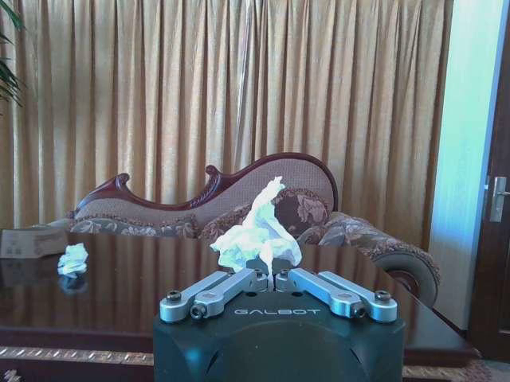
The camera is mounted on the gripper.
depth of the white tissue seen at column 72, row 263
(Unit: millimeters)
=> Approx. 523 millimeters.
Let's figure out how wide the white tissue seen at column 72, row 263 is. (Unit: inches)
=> Approx. 1.6 inches.
